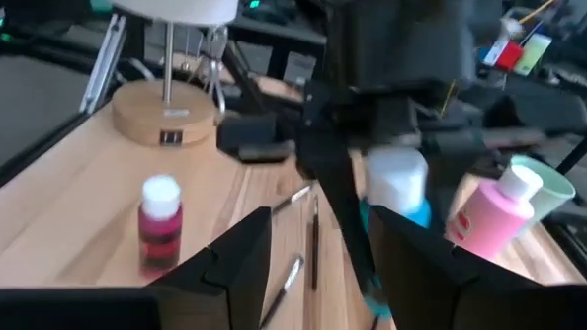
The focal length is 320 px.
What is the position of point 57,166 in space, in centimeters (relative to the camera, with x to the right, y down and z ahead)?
(-26.6, 0.2, 35.8)

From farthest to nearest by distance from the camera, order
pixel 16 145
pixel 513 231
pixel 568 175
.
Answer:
pixel 568 175, pixel 16 145, pixel 513 231

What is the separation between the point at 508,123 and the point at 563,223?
1.592ft

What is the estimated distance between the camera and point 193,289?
2.20 inches

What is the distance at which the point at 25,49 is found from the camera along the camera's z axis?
1.678ft

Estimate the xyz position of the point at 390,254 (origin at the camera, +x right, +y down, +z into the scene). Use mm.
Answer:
(26, 24, 86)

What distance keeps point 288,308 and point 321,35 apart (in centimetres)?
74.4

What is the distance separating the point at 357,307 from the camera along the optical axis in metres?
0.317

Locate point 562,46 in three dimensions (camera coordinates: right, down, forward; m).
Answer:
(2.661, -1.168, 3.108)

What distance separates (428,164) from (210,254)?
130 mm

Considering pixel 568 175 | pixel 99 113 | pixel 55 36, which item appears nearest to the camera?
pixel 99 113

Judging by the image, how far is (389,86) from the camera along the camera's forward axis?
12.6cm

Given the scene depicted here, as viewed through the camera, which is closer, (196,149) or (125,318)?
(125,318)

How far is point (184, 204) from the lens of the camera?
14.34 inches

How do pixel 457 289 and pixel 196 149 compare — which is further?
pixel 196 149

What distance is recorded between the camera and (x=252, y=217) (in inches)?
3.70

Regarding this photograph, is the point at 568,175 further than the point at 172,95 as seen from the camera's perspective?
Yes

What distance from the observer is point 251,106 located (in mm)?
544

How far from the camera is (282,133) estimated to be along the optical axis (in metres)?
0.173

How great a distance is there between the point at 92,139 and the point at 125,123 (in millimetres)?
45

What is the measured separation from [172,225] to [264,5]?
2.496ft

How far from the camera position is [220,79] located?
56.6 centimetres

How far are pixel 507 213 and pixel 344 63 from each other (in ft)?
0.788
